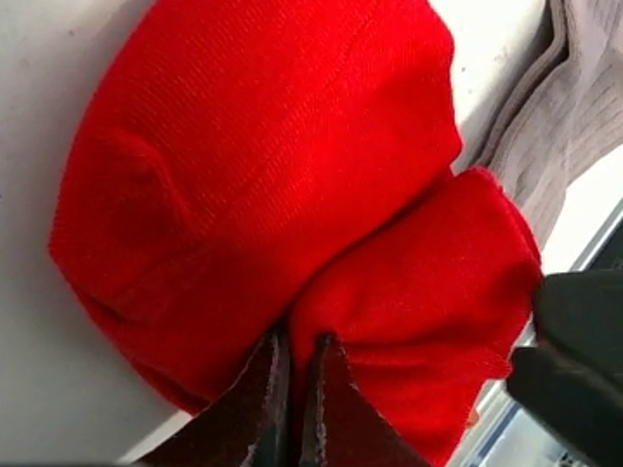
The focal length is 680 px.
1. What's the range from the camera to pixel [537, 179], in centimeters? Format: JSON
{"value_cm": 21.4}
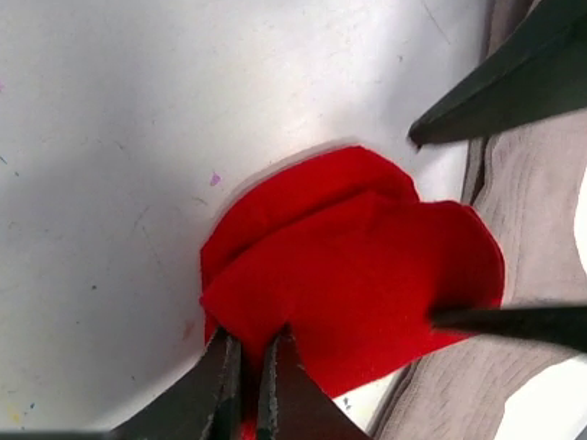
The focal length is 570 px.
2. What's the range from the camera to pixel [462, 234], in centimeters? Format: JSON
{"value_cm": 15.8}
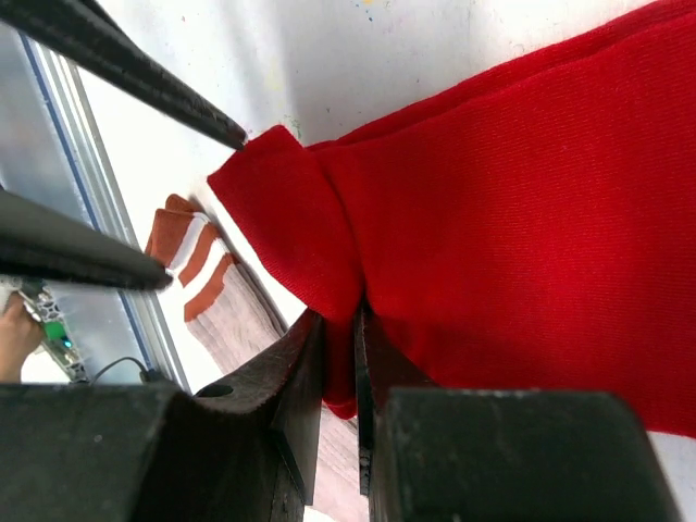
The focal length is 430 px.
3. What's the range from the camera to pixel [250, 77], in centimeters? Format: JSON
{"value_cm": 16.2}
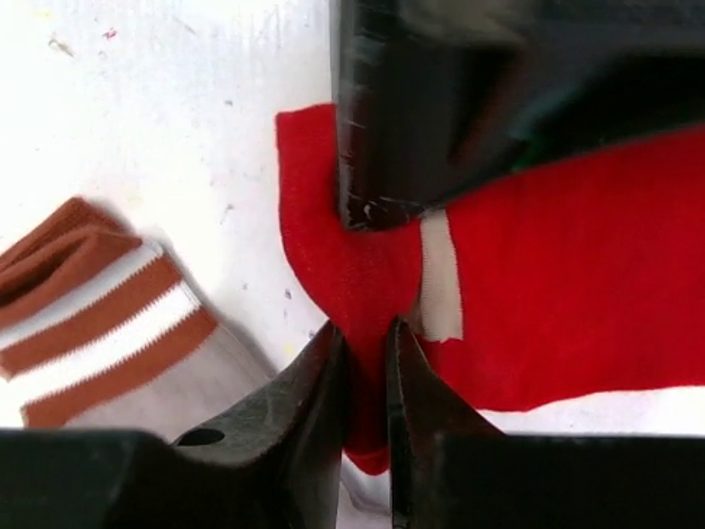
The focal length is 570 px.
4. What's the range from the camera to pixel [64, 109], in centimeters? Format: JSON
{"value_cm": 16.6}
